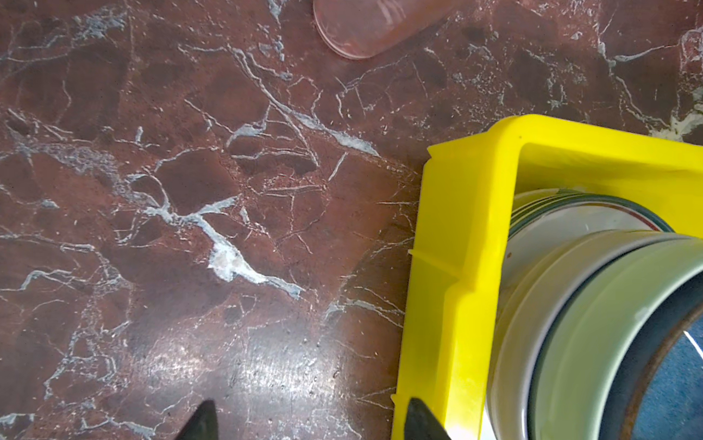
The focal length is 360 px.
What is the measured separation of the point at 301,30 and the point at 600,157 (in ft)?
0.594

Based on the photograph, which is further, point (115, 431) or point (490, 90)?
point (490, 90)

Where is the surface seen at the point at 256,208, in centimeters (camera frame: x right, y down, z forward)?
(-6.4, -0.7, 23.8)

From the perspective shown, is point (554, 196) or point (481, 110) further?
point (481, 110)

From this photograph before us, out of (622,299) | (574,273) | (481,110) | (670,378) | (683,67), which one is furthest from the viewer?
(683,67)

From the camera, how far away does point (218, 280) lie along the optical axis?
235 mm

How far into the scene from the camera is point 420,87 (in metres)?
0.262

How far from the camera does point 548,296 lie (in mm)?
188

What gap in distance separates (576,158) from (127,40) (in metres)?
0.257

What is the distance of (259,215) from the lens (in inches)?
9.40

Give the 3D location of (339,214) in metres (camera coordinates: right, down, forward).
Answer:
(-0.010, -0.004, 0.254)

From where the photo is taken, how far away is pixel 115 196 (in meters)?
0.213

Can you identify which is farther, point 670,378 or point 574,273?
point 670,378

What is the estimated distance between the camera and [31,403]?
0.691 feet

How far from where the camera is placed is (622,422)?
5.77 inches

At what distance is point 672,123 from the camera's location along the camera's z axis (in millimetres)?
325

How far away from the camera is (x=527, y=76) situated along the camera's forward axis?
28.4 centimetres

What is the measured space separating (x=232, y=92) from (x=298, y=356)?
0.565ft

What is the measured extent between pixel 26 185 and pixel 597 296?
305 mm

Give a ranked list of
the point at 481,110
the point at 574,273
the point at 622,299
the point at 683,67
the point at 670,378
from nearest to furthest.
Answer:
the point at 622,299, the point at 574,273, the point at 670,378, the point at 481,110, the point at 683,67

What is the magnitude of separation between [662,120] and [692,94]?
35 millimetres

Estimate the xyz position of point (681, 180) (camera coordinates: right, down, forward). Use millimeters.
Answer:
(178, -21, 221)

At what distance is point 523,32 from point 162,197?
0.277 m
